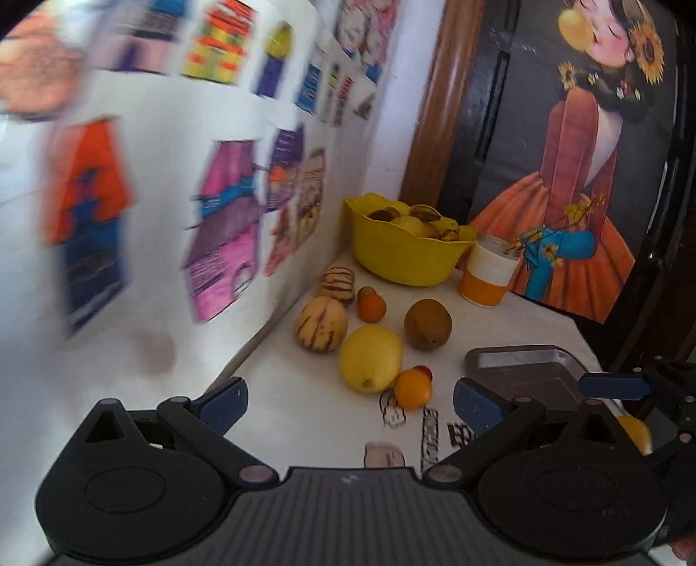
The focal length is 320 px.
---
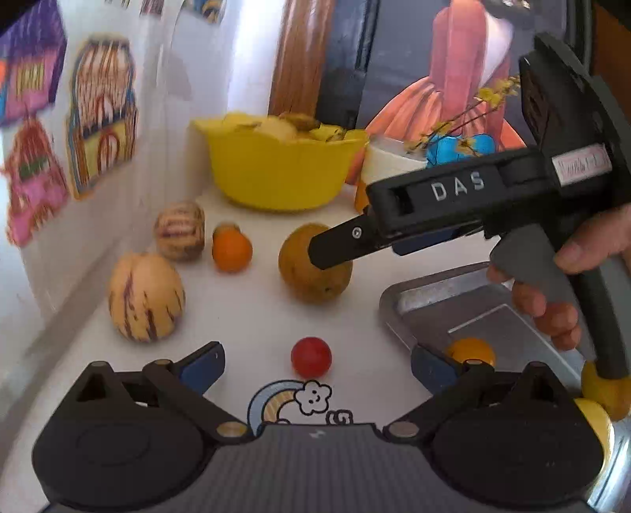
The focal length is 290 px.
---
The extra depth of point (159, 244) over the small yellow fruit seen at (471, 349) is 50 millimetres.
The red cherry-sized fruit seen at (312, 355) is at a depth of 155 millimetres.
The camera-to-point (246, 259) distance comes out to 229 millimetres.
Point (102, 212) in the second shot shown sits 155 millimetres from the camera.
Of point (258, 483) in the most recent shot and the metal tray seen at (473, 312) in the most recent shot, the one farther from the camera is the metal tray seen at (473, 312) in the most recent shot.
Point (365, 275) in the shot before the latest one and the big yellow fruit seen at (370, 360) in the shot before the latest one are 255 millimetres apart.
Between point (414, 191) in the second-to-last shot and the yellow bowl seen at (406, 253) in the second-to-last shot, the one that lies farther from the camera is point (414, 191) in the second-to-last shot.
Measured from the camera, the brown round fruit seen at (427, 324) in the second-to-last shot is 336 millimetres away.
